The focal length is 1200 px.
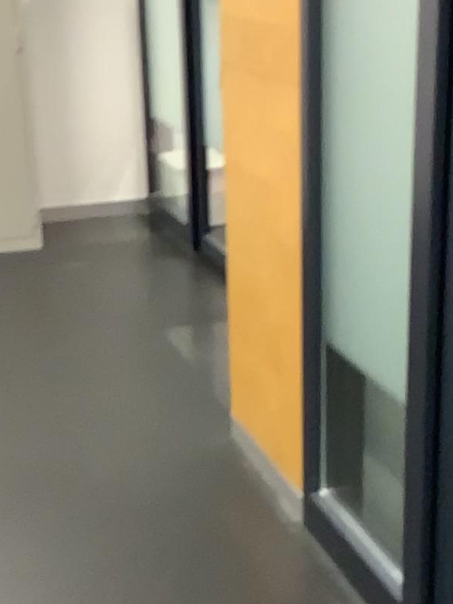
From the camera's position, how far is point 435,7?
1.93m

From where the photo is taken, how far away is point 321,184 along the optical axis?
272 cm

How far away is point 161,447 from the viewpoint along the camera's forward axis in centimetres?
344

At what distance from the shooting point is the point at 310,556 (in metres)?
2.86

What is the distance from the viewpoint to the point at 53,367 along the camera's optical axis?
13.3 ft

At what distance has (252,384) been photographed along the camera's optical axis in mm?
3219

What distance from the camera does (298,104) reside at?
8.85 feet

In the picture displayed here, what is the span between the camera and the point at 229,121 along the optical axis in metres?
3.17

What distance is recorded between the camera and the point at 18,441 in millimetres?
3487

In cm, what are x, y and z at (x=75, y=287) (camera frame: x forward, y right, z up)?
(494, -62, 6)
